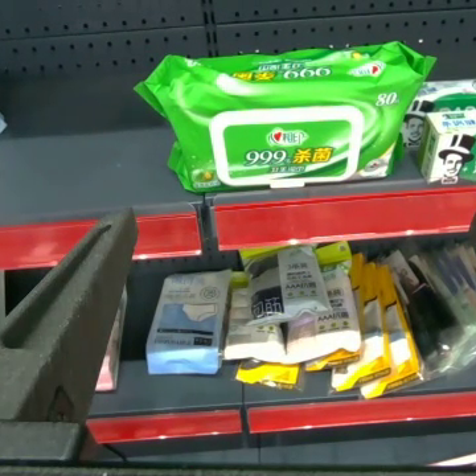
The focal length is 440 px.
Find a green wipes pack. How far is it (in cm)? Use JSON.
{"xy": [286, 119], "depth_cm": 32.4}
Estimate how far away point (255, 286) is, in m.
0.753
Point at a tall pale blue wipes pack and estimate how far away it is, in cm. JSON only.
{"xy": [185, 332], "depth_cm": 72.6}
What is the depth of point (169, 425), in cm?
69.0
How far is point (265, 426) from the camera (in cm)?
67.9
